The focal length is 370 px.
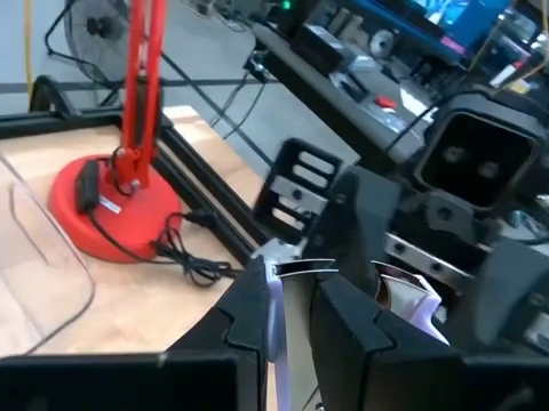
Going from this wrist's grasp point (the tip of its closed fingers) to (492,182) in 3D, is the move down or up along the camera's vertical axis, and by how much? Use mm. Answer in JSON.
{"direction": "up", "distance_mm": 32}

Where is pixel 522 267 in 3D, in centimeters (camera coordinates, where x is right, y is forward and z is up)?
(10.9, 17.0, -2.8)

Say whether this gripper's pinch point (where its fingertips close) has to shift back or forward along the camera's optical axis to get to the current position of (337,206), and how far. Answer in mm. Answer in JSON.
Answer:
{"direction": "forward", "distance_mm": 75}

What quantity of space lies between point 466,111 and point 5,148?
445mm

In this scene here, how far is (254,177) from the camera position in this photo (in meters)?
0.613

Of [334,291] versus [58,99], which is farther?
[58,99]

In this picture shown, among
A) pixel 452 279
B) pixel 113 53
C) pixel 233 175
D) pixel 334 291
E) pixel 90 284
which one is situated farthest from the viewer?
pixel 113 53

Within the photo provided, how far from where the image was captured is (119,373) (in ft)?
0.112

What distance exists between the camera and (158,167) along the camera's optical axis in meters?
0.500

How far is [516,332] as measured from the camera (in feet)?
0.561

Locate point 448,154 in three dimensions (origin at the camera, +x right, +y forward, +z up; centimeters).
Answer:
(9.2, 20.3, 2.7)

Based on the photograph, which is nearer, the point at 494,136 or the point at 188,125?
the point at 494,136

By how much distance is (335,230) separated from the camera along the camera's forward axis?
0.598ft

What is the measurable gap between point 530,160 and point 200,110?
2360mm

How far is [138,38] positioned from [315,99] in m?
0.447

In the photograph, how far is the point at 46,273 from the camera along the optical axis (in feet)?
1.078

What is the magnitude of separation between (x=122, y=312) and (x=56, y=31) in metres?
2.199

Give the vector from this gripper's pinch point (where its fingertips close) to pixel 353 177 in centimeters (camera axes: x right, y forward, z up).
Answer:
(3.6, 7.3, 3.4)

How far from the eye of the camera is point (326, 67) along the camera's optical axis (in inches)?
29.28

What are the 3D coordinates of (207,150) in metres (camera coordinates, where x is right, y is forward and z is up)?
(-0.109, 0.594, 0.089)

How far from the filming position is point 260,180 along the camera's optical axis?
616 mm

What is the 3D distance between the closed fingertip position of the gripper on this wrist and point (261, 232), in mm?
403

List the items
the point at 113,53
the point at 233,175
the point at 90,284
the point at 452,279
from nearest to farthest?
1. the point at 452,279
2. the point at 90,284
3. the point at 233,175
4. the point at 113,53

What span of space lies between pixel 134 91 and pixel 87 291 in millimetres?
200

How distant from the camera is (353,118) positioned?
0.697m

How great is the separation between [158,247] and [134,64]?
18.8cm

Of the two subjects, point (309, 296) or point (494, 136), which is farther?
point (494, 136)
